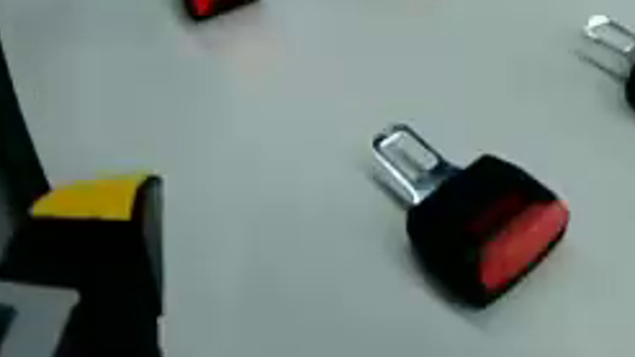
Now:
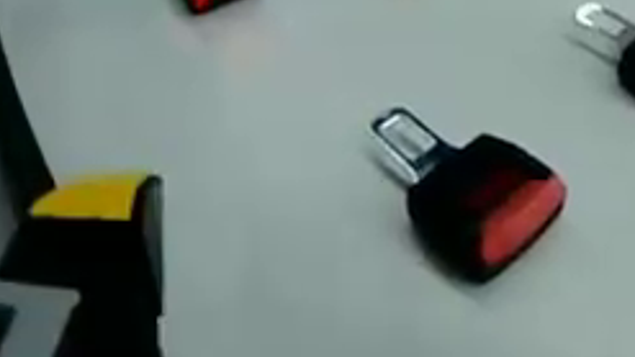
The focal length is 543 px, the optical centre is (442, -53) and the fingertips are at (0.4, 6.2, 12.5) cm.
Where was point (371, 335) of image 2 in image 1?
[368, 356]
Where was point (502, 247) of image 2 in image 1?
[503, 272]
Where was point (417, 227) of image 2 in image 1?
[417, 249]
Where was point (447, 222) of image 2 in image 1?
[447, 246]
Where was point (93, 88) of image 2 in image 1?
[92, 95]
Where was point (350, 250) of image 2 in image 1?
[349, 267]
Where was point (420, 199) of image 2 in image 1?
[420, 220]
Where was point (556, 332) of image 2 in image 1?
[558, 352]
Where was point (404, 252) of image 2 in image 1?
[404, 274]
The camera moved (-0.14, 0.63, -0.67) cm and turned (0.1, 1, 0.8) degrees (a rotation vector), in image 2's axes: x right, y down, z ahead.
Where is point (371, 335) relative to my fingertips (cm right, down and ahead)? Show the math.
Same point in image 1: (368, 356)
Lens distortion: too large to triangulate
Estimated depth ≈ 15.6 cm
Right of the camera ≈ -2.5 cm
Down from the camera ≈ 13.8 cm
From the fingertips = (right, down, depth) - fingertips = (-2.5, 13.8, 15.6) - (0.4, 6.2, 12.5) = (-2.9, 7.6, 3.1) cm
Between the fingers? no
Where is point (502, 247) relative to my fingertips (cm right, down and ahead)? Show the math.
Same point in image 1: (503, 272)
Lens distortion: too large to triangulate
Estimated depth ≈ 17.2 cm
Right of the camera ≈ 2.1 cm
Down from the camera ≈ 10.8 cm
From the fingertips = (right, down, depth) - fingertips = (2.1, 10.8, 17.2) - (0.4, 6.2, 12.5) = (1.7, 4.6, 4.7) cm
Between the fingers? no
